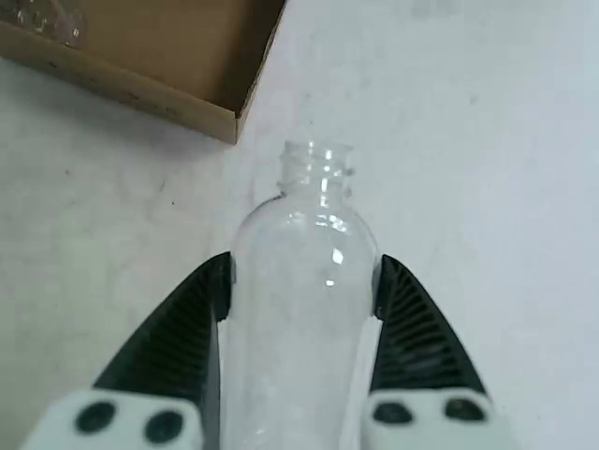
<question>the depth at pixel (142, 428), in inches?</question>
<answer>I'd estimate 3 inches.</answer>
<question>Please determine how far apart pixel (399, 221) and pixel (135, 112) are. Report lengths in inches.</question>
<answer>Around 7 inches.</answer>
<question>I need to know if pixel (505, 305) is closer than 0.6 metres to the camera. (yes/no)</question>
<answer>yes</answer>
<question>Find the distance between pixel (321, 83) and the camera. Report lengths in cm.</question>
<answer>About 29 centimetres.</answer>
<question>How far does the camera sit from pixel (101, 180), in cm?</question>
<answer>I'd estimate 26 centimetres.</answer>
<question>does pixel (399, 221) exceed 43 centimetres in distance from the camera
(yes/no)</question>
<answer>no</answer>
